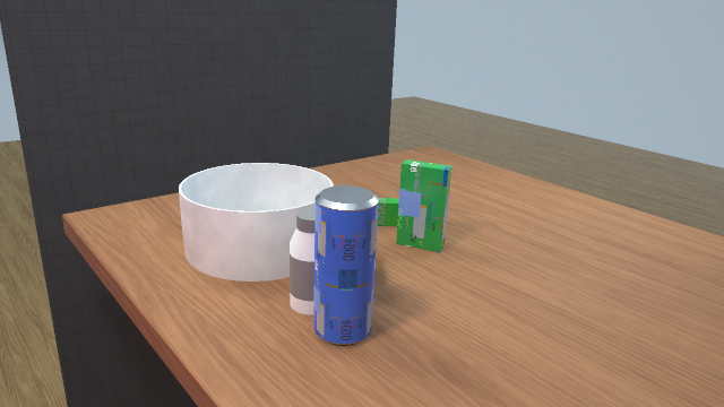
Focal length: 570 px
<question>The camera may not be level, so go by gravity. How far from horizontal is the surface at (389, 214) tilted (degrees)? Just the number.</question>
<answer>90</answer>
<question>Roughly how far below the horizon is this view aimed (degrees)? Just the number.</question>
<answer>21</answer>
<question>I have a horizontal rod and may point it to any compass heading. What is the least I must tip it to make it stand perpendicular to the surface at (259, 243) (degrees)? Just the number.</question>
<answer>1</answer>
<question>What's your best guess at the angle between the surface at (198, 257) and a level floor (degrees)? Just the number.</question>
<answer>87</answer>
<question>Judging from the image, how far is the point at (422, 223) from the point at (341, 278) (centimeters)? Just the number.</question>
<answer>23.3</answer>
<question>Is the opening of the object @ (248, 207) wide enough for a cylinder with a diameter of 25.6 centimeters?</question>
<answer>No.</answer>
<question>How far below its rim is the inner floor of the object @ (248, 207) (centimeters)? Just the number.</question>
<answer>7.7</answer>
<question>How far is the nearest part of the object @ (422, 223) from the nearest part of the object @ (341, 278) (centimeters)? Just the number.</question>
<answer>17.9</answer>
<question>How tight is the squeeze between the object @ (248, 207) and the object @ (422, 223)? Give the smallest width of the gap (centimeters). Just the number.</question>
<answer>8.0</answer>
